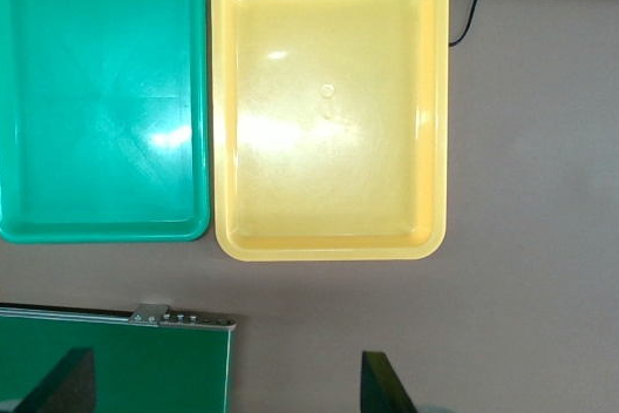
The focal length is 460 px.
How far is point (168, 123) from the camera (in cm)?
54.0
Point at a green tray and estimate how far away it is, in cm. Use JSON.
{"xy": [96, 27], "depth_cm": 53.4}
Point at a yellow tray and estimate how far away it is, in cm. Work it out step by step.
Location: (331, 51)
Endpoints: (213, 111), (446, 111)
Span in pixels = 446 − 213 = 233 px
Physical span ≈ 26.3 cm
Distance from the camera = focal length × physical span / span in pixels = 460 × 26.3 / 233 = 51.9 cm
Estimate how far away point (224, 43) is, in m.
0.508
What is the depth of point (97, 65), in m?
0.537
